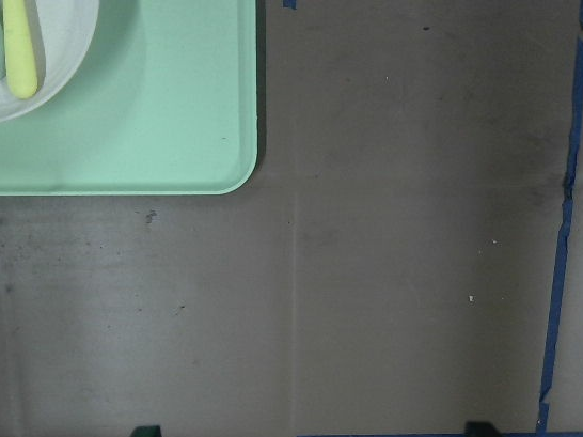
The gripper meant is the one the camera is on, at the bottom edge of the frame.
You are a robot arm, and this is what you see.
horizontal and vertical fingertip correction for the tray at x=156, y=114: 11 cm left / 14 cm up
tool tip to the tray along axis: 26 cm
